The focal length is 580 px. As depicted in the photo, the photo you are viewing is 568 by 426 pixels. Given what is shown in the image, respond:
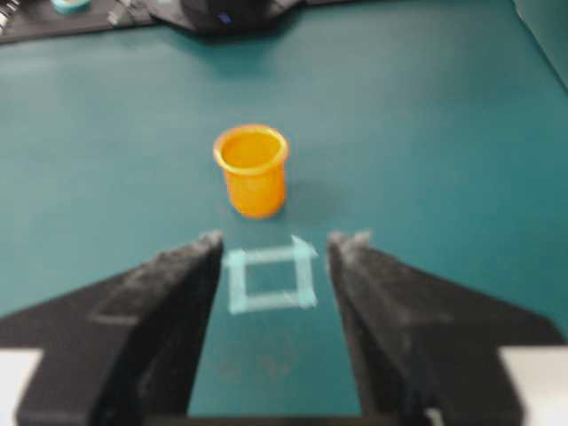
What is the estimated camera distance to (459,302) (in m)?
0.098

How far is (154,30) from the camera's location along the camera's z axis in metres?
0.746

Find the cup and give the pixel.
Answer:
(253, 169)

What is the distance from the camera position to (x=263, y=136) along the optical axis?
19.10 inches

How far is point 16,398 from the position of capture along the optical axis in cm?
7.8

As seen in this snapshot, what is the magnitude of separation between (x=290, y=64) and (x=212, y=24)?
0.353ft

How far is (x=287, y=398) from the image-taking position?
15.20 inches

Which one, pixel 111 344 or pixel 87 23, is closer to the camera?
pixel 111 344

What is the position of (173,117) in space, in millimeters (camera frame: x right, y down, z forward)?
(-114, -111, 615)

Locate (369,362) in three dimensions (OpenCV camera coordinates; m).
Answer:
(0.019, 0.030, 0.123)

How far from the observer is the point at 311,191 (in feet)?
1.715

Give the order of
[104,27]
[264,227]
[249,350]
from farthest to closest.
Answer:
[104,27] → [264,227] → [249,350]

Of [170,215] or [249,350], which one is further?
[170,215]

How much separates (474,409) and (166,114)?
22.78 inches

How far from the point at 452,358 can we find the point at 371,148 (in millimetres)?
490

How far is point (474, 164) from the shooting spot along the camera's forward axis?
0.531 metres

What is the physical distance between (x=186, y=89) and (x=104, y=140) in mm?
114

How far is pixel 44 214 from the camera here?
1.724 ft
